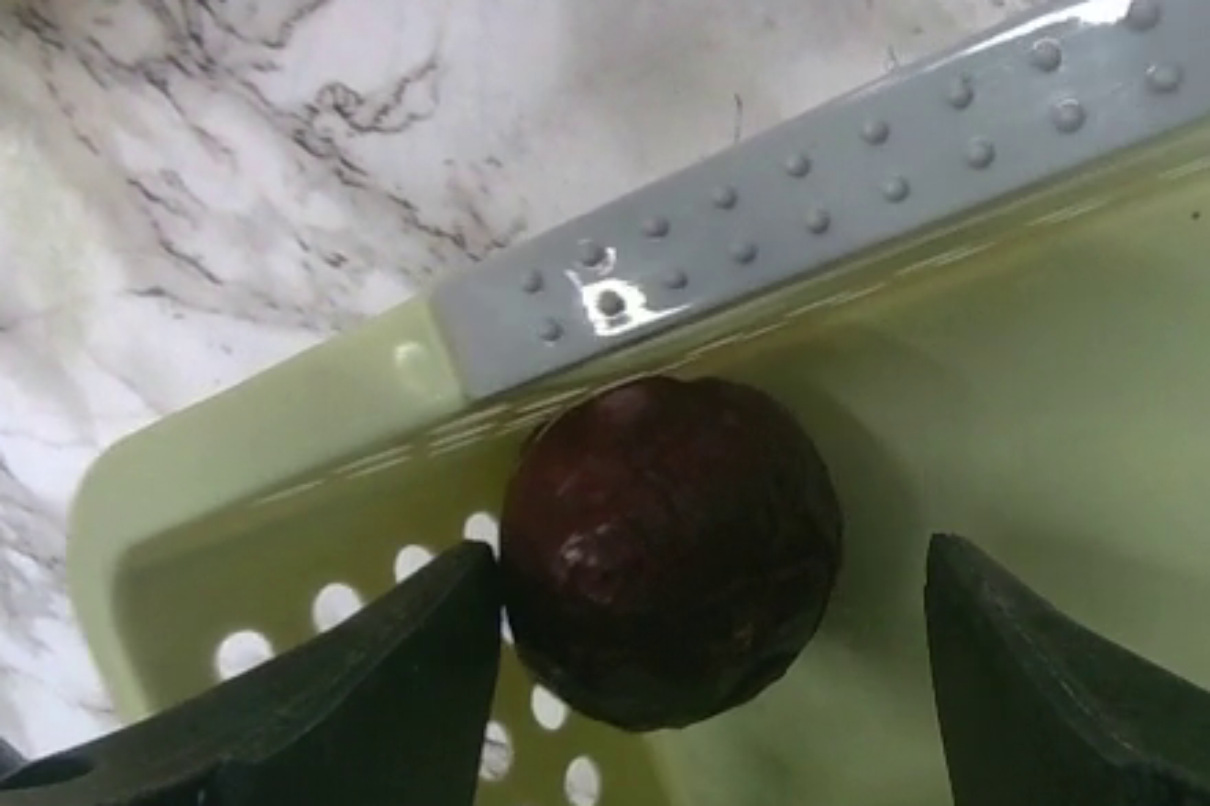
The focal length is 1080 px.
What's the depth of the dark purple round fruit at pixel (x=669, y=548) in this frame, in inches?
It's about 4.6 in away.
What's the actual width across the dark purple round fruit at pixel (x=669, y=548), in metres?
About 0.042 m, judging by the image.
